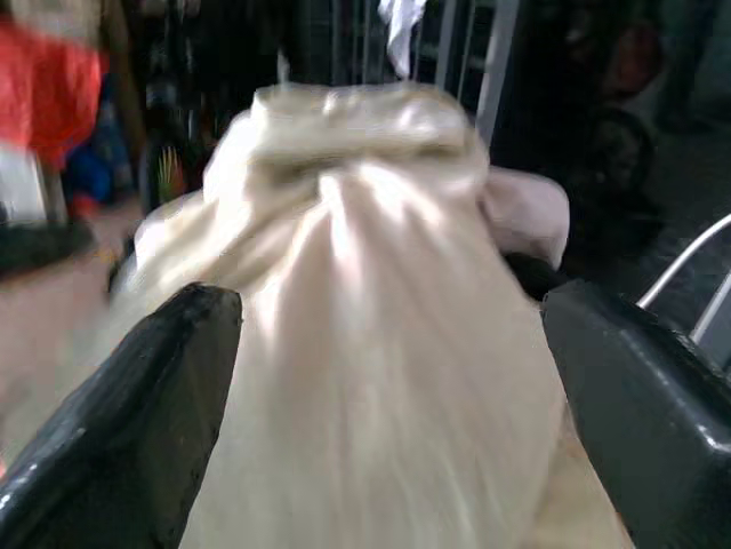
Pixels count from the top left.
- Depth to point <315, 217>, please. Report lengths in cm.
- 19.1 cm
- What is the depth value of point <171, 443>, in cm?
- 6.8 cm
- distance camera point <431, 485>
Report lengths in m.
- 0.137 m
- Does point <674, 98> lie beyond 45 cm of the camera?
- Yes
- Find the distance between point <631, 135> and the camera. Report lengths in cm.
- 88.6 cm
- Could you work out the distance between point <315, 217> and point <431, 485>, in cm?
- 10.8 cm
